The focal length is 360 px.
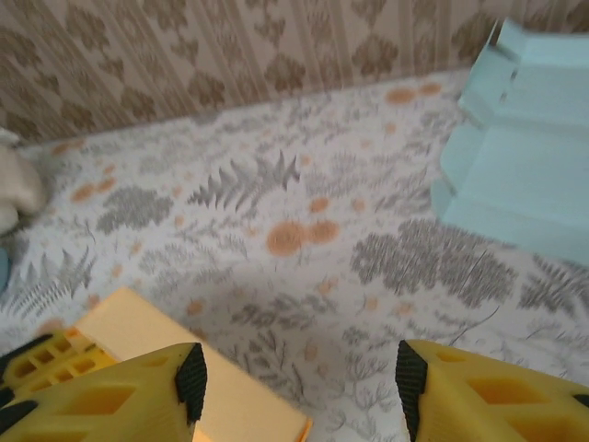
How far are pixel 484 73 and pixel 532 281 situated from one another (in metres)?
0.281

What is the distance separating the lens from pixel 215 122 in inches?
22.91

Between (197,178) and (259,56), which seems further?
(259,56)

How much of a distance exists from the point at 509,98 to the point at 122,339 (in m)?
0.482

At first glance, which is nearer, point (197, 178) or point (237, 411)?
point (237, 411)

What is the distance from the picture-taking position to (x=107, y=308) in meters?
0.226

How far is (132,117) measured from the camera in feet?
2.227

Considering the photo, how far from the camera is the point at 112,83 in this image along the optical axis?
622mm

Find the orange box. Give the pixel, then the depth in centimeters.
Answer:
(138, 322), 22.2 centimeters

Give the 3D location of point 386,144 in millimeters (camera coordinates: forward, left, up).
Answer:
(448, -112, 96)

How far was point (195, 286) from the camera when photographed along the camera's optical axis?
390 mm

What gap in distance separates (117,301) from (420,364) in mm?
210

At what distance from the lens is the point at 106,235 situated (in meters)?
0.483

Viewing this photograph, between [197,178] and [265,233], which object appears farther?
[197,178]

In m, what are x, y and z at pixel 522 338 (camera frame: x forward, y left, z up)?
(0.276, -0.175, -0.091)

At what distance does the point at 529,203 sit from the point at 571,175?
0.054 m

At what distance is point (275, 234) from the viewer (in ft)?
1.333

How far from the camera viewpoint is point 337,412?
279mm
